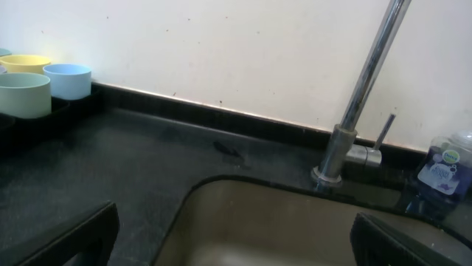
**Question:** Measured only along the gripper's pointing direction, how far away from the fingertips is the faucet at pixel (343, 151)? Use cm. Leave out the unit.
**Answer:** 27

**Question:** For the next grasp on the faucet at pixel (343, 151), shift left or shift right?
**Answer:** right

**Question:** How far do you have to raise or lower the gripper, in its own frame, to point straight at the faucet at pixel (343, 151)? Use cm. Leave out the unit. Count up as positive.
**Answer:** -13

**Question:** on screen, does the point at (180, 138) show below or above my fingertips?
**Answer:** above

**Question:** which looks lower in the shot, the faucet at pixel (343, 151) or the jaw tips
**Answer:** the jaw tips

